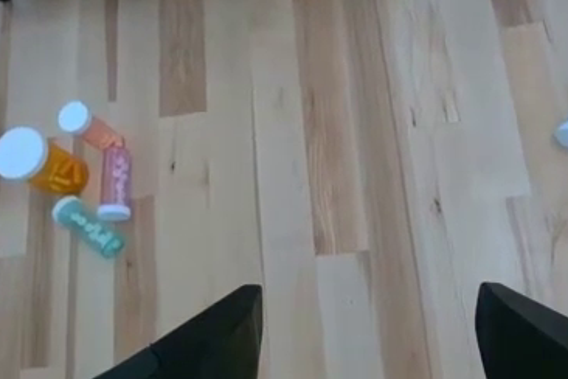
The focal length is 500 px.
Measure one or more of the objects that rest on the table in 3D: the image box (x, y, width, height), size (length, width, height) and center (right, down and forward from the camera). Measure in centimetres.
1. orange pill bottle: [57, 101, 67, 50], [2.6, 2.6, 6.3], [-16.3, -4.9, 44.9] cm
2. pink bottle: [96, 146, 36, 76], [6.7, 2.3, 2.6], [-14.7, -0.5, 45.0] cm

